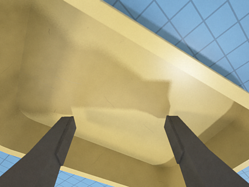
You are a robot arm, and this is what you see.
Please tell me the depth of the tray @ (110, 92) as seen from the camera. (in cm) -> That's 10.9 cm.
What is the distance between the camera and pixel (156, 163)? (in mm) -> Maybe 154 mm.
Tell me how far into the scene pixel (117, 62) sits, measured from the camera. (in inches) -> I'd estimate 3.8 in.
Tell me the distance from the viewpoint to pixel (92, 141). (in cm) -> It's roughly 13.8 cm from the lens.
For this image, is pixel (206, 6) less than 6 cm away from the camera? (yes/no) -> No.
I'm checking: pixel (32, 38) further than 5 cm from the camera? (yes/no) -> Yes.
